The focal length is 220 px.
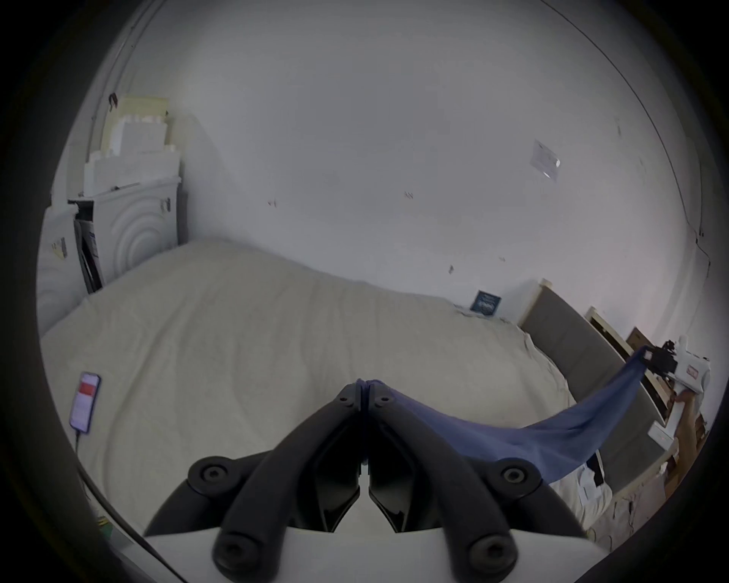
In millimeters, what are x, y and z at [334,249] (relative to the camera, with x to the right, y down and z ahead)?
(-157, -216, 1071)

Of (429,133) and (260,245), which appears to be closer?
(429,133)

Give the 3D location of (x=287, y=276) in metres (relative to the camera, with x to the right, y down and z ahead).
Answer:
(-0.340, -0.069, 0.904)

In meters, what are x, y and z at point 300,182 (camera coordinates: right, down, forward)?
(-0.311, -0.527, 0.922)

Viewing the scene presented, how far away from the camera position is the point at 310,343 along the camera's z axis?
0.600 m

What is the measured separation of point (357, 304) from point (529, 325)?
1019mm

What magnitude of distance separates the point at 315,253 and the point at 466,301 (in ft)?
2.903

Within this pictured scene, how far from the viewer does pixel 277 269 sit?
938 millimetres

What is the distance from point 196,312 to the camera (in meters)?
0.534

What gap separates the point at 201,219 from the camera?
3.307 ft

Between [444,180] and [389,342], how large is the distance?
77.2 cm

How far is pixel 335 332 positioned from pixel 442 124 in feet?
3.318

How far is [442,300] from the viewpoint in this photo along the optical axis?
3.732 ft

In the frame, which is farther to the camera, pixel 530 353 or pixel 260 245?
pixel 260 245

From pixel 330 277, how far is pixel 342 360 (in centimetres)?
52.3

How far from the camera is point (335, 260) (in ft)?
3.597

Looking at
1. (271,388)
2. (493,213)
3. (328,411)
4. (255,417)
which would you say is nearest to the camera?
(328,411)

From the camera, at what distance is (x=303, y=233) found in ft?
3.416

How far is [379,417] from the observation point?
78 mm

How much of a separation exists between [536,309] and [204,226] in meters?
2.033

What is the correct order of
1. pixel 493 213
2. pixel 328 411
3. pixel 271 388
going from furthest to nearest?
pixel 493 213, pixel 271 388, pixel 328 411

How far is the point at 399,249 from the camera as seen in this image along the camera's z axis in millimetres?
1054

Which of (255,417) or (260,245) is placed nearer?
(255,417)
